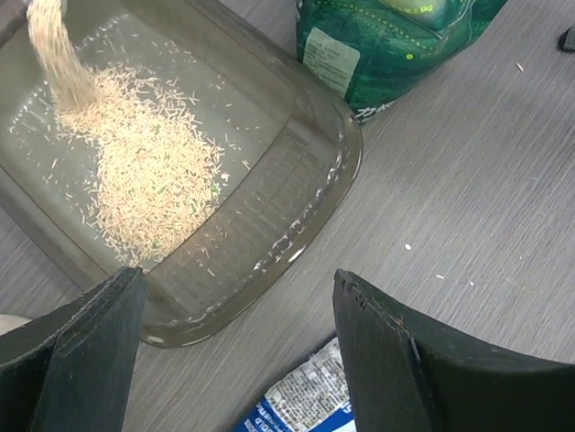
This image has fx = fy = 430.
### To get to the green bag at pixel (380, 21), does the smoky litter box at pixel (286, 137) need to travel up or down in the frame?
Up.

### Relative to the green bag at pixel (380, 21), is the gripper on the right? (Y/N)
N.

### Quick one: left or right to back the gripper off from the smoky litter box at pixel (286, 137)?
Left.

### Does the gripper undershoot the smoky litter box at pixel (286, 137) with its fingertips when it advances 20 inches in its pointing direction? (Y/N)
N.

